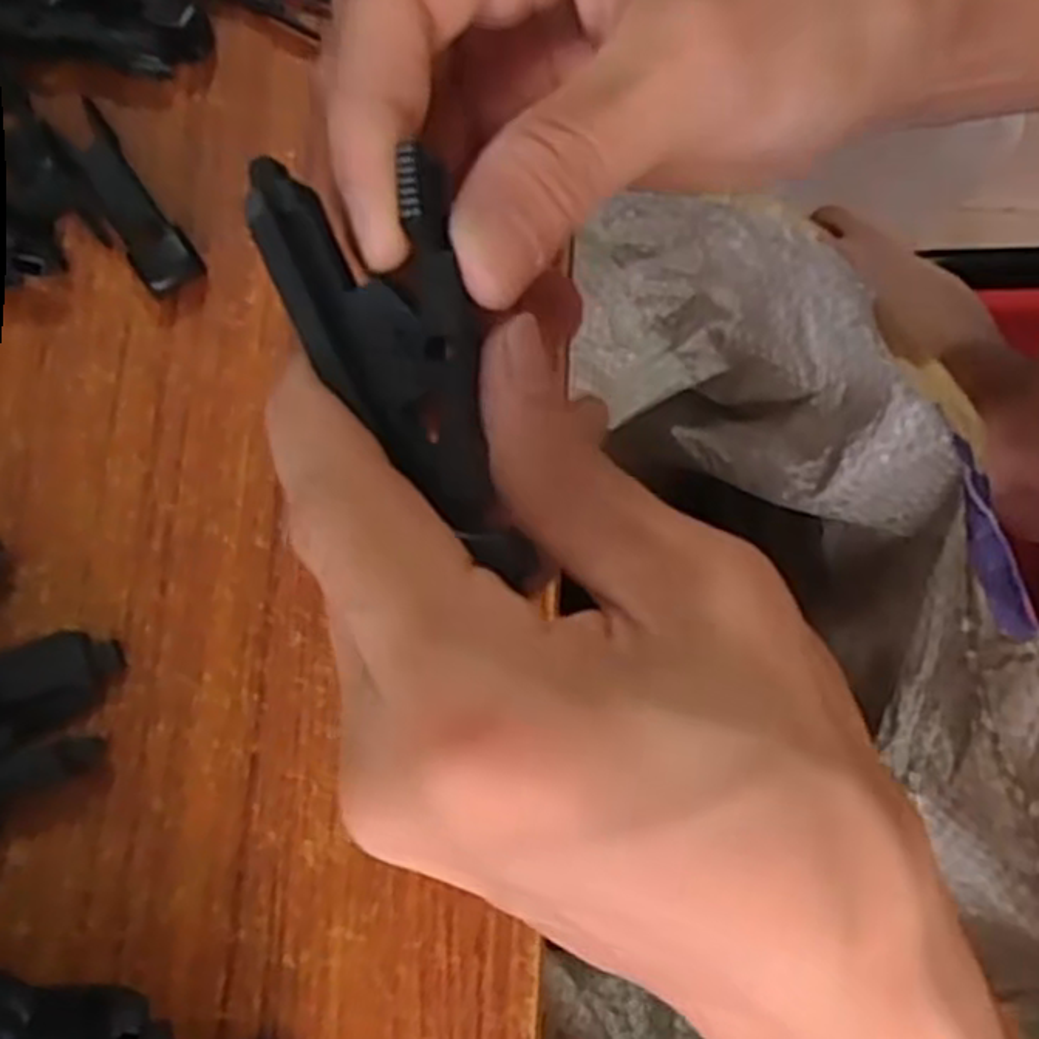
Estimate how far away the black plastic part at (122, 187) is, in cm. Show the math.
Edges: (83, 99), (204, 274)
True size ≈ 5.0 cm
Size in the image = √((204 − 83)² + (274 − 99)²) = 213 px
Focal length ≈ 1030 px
Distance = focal length × true size / size in the image = 1030 × 5.0 / 213 = 24.2 cm
